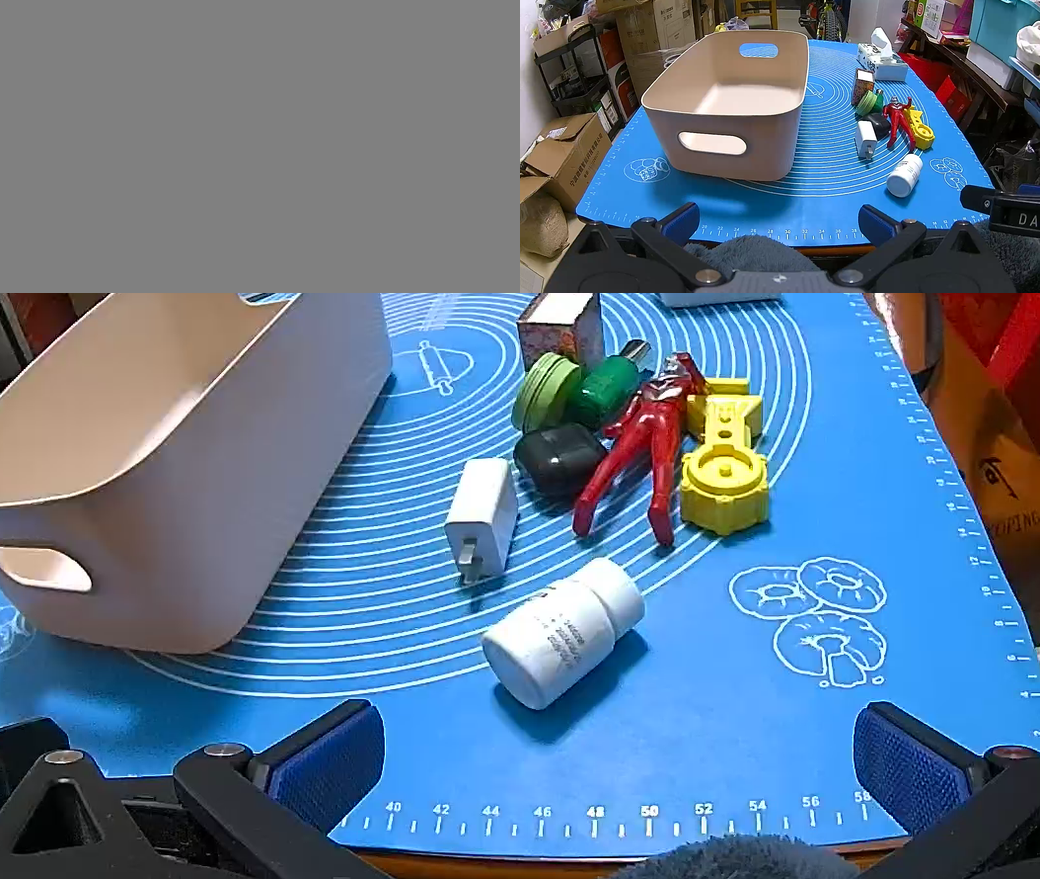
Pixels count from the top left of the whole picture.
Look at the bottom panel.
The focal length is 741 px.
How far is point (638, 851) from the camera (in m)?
0.245
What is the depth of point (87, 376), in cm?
39.0
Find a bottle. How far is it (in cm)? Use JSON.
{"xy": [564, 632], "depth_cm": 27.7}
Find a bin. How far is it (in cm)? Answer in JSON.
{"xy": [171, 457], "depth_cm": 25.5}
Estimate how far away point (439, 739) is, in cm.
28.4
